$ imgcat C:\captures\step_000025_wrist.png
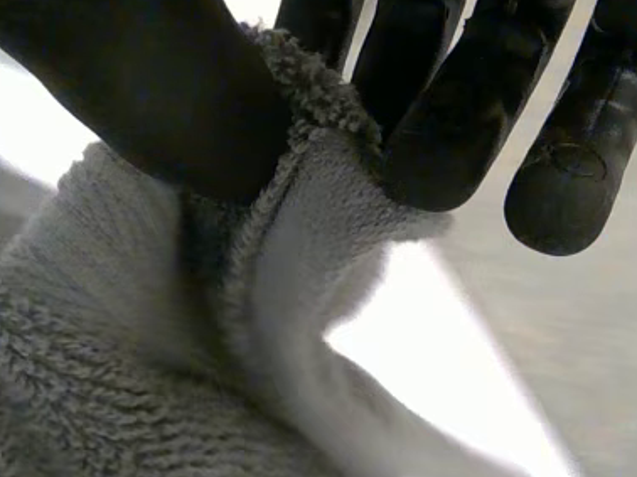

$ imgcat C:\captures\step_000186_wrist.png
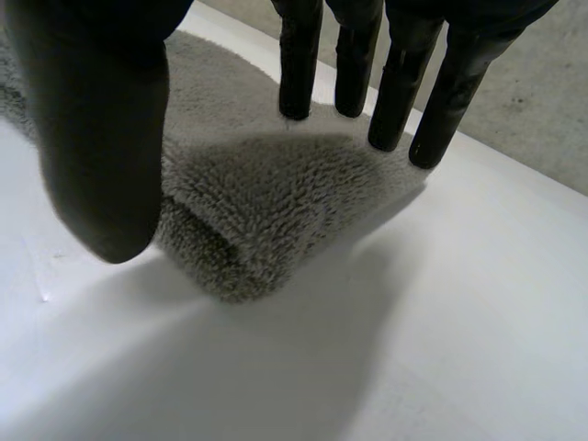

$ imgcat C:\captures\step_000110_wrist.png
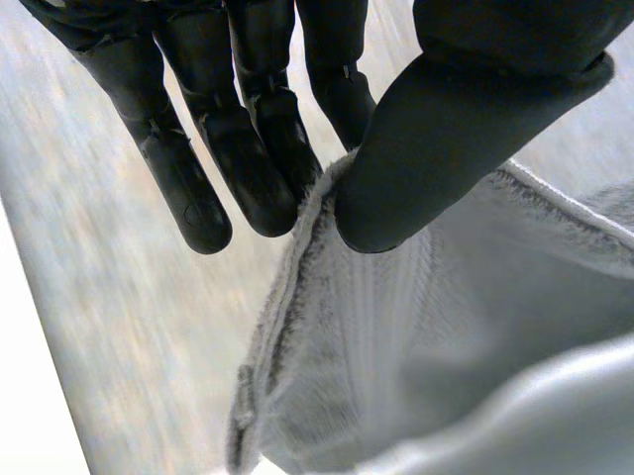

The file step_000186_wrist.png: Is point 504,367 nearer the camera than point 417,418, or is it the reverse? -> Point 417,418
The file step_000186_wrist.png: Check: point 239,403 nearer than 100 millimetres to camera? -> No
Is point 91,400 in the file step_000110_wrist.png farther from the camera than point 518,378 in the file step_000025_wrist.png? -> No
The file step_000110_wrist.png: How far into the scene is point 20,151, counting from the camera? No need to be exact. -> 502 millimetres
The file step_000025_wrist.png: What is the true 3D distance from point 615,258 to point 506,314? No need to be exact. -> 113 millimetres
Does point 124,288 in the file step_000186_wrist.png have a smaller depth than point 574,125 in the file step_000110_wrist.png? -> Yes
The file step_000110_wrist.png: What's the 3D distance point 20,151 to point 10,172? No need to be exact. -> 30 millimetres
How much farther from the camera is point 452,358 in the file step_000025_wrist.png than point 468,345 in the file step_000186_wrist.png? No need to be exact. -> 277 millimetres
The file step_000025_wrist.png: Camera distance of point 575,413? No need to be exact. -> 575 millimetres
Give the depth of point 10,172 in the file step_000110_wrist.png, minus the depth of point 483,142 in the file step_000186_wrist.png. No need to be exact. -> -79 millimetres
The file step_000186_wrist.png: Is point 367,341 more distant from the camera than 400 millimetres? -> No
